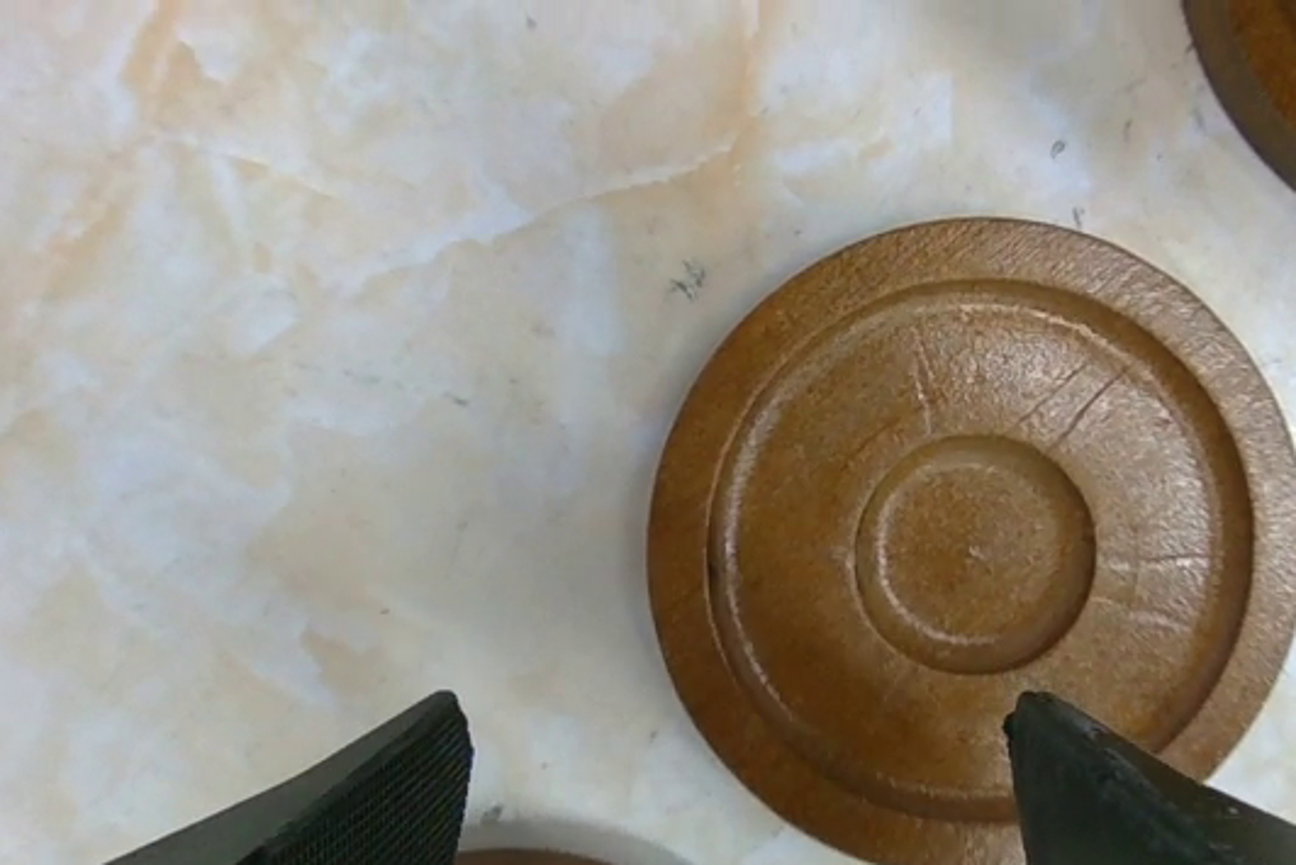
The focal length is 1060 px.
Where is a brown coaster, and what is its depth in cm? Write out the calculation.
Position in the image: (975, 510)
Edge pixels: (679, 693), (1263, 385)
Span in the image = sqrt((1263 - 679)^2 + (693 - 385)^2) = 660 px
Actual span ≈ 10.9 cm
Depth = focal length * actual span / span in the image = 1060 * 10.9 / 660 = 17.5 cm
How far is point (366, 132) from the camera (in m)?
0.178
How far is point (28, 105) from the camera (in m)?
0.178
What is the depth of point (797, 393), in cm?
17.4
